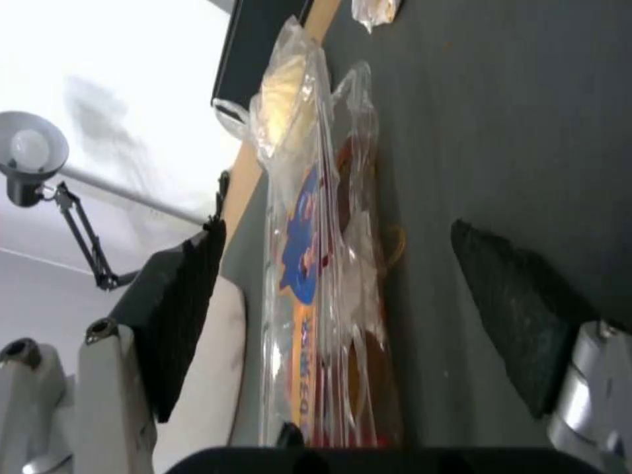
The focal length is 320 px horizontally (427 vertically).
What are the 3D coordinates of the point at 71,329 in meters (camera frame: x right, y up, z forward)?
(-0.796, -0.226, 1.043)

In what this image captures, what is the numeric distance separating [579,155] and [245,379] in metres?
0.33

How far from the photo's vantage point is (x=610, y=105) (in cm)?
9.9

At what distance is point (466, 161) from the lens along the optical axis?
0.14 m

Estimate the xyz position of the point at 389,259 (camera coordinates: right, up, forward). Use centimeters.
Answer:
(4.1, -0.9, 17.9)

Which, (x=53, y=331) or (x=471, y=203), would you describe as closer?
(x=471, y=203)

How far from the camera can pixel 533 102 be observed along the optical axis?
0.12m

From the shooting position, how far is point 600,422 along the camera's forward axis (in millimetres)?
70

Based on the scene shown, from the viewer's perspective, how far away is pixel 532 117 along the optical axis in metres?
0.12

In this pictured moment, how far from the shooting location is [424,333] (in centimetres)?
14.7

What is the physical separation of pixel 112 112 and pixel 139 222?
0.29 m

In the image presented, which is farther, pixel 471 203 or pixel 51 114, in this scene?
pixel 51 114

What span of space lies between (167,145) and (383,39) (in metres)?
0.73

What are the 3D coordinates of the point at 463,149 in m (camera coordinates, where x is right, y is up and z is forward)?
(0.068, 0.030, 0.147)

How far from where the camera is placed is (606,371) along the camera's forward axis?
0.226 ft

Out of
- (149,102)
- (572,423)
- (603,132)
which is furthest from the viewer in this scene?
(149,102)

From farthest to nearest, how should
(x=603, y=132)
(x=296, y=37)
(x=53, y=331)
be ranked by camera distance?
1. (x=53, y=331)
2. (x=296, y=37)
3. (x=603, y=132)

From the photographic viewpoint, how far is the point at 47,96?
2.407 feet

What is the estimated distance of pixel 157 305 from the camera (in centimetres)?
8.5

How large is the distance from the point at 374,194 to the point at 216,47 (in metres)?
0.57

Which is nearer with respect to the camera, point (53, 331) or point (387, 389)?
point (387, 389)

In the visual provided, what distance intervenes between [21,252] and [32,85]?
0.58m
